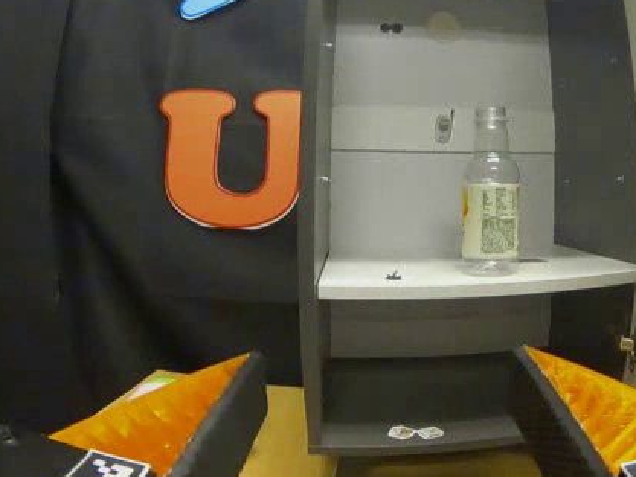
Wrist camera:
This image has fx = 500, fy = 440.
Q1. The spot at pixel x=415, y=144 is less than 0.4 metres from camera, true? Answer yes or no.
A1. no

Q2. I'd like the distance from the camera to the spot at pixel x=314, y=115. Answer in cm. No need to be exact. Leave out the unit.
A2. 41

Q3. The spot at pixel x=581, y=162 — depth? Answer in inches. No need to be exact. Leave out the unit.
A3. 22

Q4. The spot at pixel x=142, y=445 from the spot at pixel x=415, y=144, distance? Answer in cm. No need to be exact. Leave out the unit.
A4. 61

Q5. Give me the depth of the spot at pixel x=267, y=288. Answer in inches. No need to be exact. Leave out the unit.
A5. 34

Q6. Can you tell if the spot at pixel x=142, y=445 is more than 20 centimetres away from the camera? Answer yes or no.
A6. no

